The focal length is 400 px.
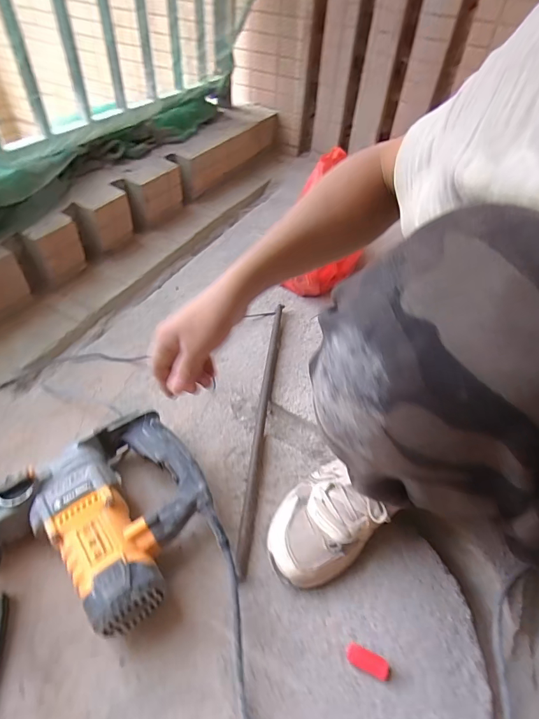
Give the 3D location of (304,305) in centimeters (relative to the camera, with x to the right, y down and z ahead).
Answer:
(7.6, -11.7, 87.4)

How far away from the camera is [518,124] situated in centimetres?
20.4

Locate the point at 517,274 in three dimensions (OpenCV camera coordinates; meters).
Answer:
(0.087, -0.030, 0.141)

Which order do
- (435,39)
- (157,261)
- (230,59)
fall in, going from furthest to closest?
(230,59)
(435,39)
(157,261)

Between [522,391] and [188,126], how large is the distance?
123.3cm

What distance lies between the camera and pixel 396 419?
0.162 metres

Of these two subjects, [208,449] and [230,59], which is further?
[230,59]

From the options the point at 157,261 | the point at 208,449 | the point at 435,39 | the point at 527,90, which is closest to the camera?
the point at 527,90

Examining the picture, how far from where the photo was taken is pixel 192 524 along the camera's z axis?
0.534 m

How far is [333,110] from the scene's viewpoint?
4.370ft

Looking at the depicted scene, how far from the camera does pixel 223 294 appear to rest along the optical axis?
1.408ft

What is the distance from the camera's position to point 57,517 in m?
0.465

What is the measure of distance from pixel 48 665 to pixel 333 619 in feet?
1.051

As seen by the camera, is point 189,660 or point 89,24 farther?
point 89,24

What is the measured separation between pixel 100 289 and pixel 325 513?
0.652m

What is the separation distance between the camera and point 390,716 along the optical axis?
1.382 ft

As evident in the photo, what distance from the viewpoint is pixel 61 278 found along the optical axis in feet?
2.772

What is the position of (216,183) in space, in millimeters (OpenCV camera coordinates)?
(-156, -522, 1187)

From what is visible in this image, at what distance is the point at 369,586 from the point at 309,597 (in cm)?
7.8

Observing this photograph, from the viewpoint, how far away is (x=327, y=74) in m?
1.273

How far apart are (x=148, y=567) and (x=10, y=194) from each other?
71.9 cm

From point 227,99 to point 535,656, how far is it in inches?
59.27

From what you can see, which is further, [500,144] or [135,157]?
[135,157]
